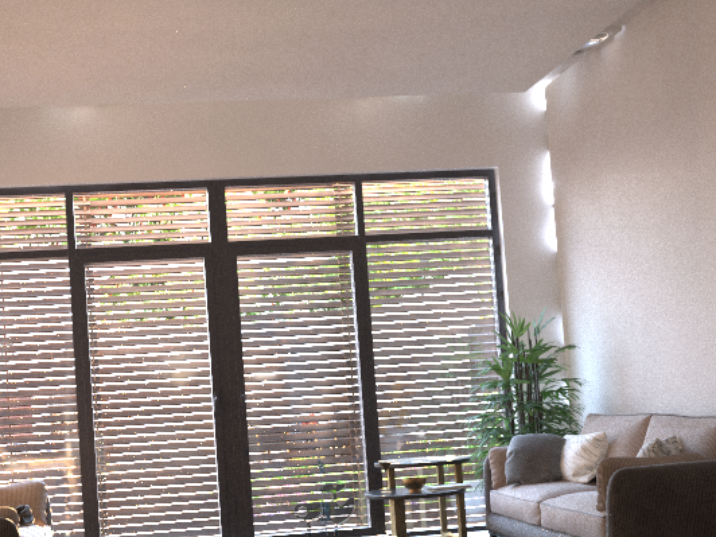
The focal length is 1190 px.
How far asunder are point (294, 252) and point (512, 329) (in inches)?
72.0

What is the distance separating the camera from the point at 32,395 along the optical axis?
9008 mm

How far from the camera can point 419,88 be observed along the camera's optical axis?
29.9ft

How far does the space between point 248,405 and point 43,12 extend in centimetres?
372

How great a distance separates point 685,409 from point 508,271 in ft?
7.75

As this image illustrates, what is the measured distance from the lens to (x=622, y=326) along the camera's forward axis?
28.1 ft

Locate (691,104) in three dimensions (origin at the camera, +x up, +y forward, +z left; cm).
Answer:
(100, 746, -203)

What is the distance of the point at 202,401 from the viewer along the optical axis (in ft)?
30.4

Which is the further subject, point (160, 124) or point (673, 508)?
point (160, 124)

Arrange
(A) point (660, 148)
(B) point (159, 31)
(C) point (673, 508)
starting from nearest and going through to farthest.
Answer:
(C) point (673, 508), (B) point (159, 31), (A) point (660, 148)

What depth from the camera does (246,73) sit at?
8317 millimetres

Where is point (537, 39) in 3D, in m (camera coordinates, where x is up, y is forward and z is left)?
(1.51, 8.08, -1.19)

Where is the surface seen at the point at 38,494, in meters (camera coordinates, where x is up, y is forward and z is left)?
(-1.45, 7.49, 2.05)

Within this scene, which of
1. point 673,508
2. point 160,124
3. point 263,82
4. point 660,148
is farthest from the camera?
point 160,124

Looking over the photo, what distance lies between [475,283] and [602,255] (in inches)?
49.6

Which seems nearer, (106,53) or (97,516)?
(106,53)

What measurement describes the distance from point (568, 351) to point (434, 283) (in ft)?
3.95

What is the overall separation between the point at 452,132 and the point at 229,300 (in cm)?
226

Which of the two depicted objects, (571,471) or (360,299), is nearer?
(571,471)

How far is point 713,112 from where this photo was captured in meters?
7.19

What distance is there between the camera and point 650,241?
807 centimetres

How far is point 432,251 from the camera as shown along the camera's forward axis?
32.0ft

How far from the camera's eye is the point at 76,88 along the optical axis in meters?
8.35
